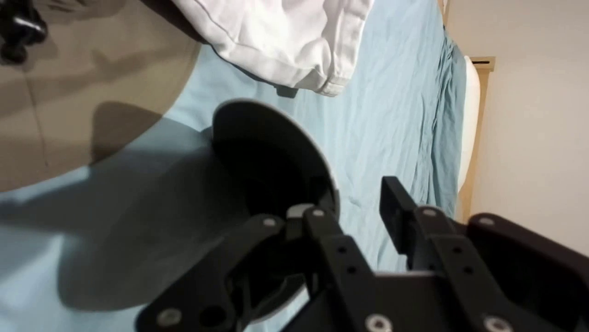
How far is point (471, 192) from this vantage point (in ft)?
5.839

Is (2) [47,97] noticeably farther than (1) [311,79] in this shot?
No

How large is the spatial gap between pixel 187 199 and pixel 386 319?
0.735 feet

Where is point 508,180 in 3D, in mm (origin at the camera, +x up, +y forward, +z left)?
(-70, 1695, -1062)

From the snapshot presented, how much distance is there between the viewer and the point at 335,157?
0.538 meters

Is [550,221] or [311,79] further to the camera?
[550,221]

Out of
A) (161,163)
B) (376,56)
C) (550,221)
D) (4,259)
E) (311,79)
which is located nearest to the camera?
(4,259)

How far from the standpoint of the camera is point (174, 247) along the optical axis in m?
0.261

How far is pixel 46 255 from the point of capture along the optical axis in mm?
182

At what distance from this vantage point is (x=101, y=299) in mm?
213

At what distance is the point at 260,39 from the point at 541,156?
1806 millimetres

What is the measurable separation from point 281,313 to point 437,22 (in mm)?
1143

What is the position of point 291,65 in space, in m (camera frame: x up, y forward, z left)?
(0.098, 0.328, 0.004)

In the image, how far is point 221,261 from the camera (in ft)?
0.326

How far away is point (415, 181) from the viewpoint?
3.773ft

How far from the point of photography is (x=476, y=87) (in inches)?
61.10

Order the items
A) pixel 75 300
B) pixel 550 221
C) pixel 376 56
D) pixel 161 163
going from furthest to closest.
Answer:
pixel 550 221, pixel 376 56, pixel 161 163, pixel 75 300

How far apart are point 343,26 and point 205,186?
8.37 inches

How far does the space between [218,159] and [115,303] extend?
130mm

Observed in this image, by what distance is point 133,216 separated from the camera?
0.226 m

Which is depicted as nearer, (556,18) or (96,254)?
(96,254)

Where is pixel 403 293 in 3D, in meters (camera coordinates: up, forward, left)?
(-0.033, 0.090, -0.029)

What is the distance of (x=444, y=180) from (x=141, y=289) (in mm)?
1404
